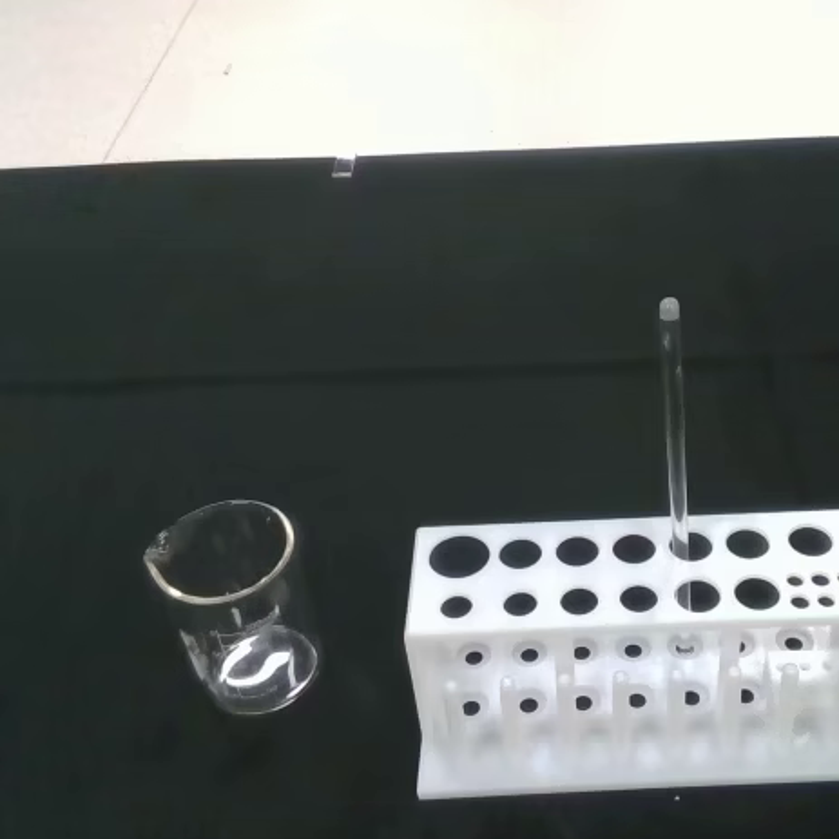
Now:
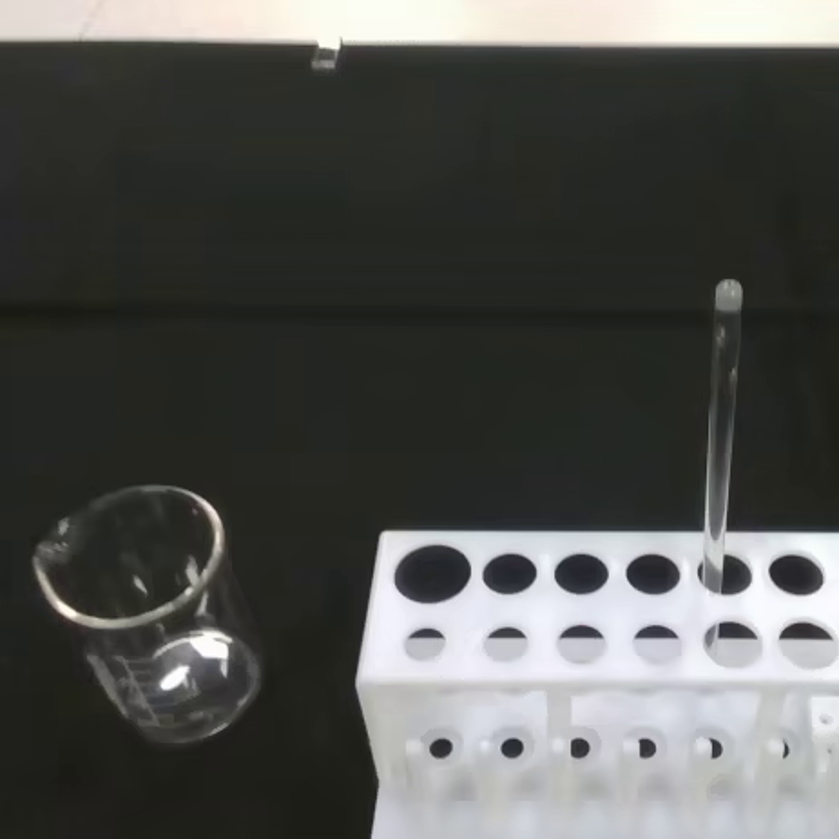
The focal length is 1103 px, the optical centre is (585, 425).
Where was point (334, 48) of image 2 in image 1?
[350, 159]
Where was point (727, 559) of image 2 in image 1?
[692, 534]
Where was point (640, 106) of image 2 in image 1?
[614, 195]
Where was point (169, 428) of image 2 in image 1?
[230, 472]
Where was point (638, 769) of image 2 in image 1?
[631, 714]
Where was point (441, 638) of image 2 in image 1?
[468, 603]
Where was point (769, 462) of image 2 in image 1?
[732, 476]
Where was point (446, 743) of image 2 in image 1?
[474, 704]
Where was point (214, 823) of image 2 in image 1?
[289, 772]
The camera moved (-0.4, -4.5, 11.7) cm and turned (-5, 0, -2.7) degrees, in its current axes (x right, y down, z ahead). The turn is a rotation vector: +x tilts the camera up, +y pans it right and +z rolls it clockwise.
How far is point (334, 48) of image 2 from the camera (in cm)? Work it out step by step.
Match in image 1: (350, 159)
Lens distortion: small
Corrected for the turn = (350, 159) rotated by (5, 0, 2.7) degrees = (359, 44)
Shift in x = 359 - 334 = 25 px
Pixels from centre = 359 - 585 = -226 px
Depth = (focal length · move right - pixels from centre · move ahead) / shift = (1103 · (-0.4) - (-226) · 11.7) / 25 = (-441.2 - (-2644.2)) / 25 = 2203 / 25 = 88.1 cm
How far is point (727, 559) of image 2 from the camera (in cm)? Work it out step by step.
Match in image 1: (692, 534)
Lens distortion: small
Corrected for the turn = (692, 534) rotated by (5, 0, 2.7) degrees = (689, 442)
Shift in y = 442 - 559 = -117 px
Pixels from centre = 442 - 425 = 17 px
Depth = (focal length · move down - pixels from centre · move ahead) / shift = (1103 · (-4.5) - 17 · 11.7) / (-117) = (-4963.5 - 198.9) / (-117) = -5162.4 / (-117) = 44.1 cm
